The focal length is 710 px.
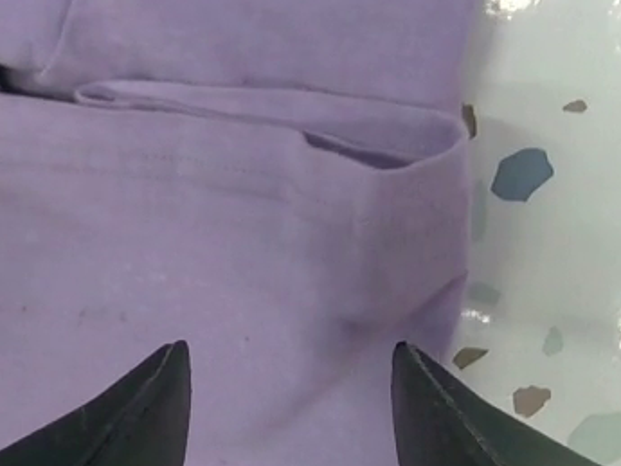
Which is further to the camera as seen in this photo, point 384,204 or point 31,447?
point 384,204

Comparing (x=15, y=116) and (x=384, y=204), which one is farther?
(x=15, y=116)

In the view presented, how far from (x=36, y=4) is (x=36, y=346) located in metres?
0.107

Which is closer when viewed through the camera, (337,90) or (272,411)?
(337,90)

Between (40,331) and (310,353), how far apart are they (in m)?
0.094

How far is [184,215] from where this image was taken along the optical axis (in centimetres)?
20.2

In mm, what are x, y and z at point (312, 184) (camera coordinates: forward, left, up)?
(186, 0, 12)

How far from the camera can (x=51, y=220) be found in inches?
8.48

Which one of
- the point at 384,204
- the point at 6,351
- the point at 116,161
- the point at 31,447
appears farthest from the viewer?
the point at 6,351

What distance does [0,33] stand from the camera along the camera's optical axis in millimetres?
208

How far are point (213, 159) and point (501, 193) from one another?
0.077 meters

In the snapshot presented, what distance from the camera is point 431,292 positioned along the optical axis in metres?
0.187

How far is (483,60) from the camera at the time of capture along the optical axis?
0.585 feet

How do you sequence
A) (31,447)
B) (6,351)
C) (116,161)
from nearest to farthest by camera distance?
1. (31,447)
2. (116,161)
3. (6,351)

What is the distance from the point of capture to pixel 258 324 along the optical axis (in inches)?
7.91

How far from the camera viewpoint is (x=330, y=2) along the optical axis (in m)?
0.181

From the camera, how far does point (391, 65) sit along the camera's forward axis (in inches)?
7.08

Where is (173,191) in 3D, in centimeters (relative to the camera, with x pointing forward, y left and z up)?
(20.1, 3.9, 1.2)

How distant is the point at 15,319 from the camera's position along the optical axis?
23.0 centimetres

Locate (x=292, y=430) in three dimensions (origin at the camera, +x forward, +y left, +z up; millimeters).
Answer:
(207, 5, -59)

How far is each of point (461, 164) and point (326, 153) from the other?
0.112 ft

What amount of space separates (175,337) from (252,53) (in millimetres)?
87

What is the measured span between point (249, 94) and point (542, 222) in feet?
0.274
